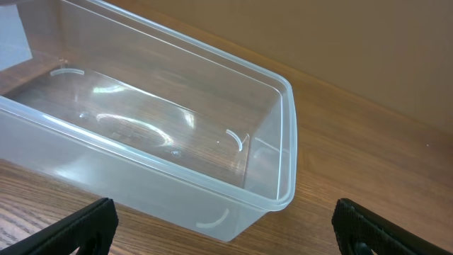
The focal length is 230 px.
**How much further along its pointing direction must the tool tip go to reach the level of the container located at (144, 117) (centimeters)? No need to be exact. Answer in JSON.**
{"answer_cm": 20}

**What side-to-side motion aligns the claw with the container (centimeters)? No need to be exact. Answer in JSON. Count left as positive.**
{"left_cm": 11}

